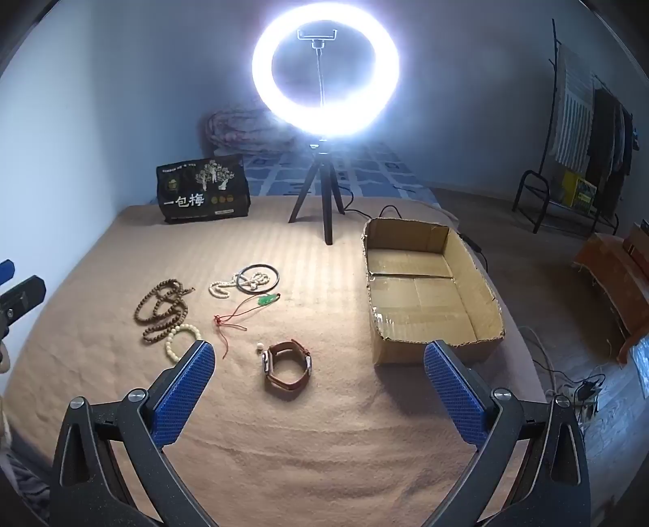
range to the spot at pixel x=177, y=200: 20.6 in.
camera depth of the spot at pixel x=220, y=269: 16.6 in.
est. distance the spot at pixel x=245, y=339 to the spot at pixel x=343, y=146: 48.3 in.
